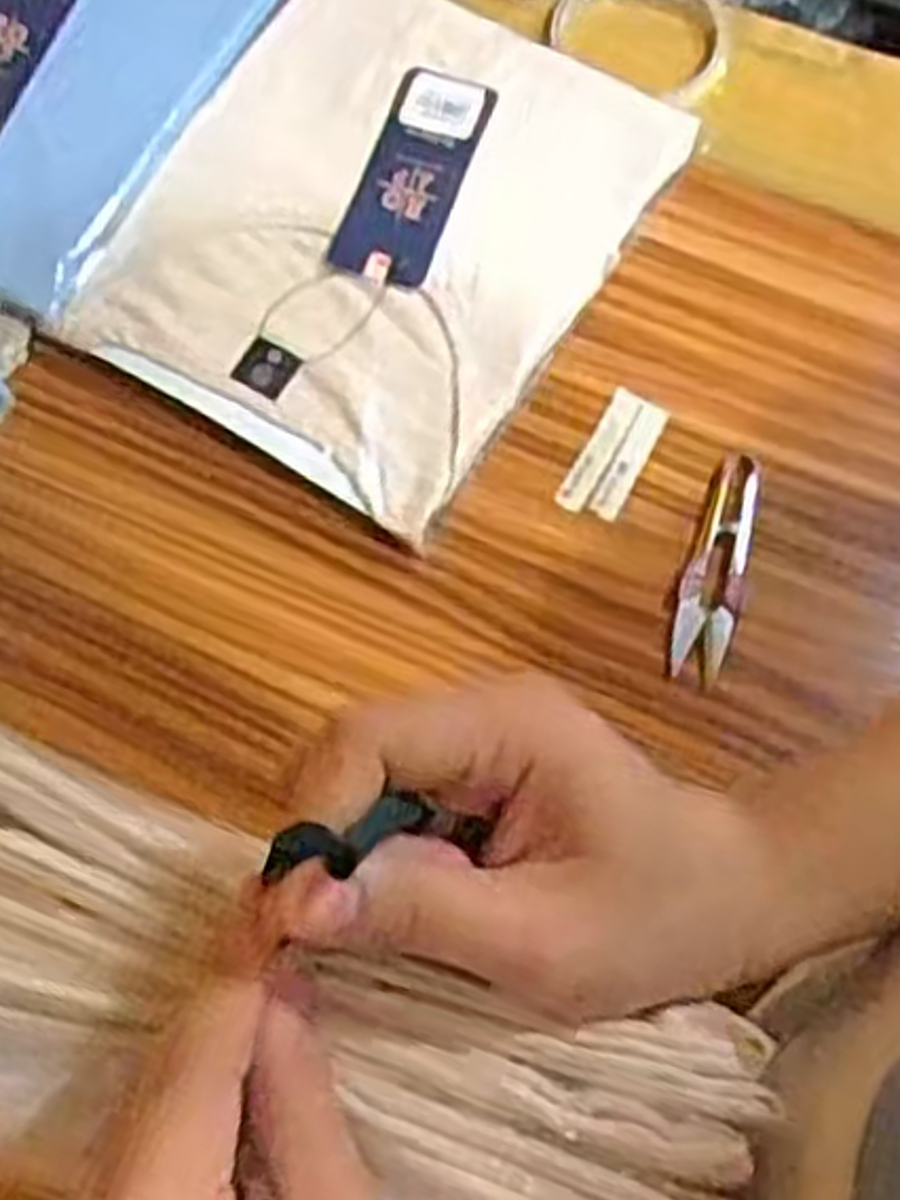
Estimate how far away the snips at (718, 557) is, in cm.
59.5
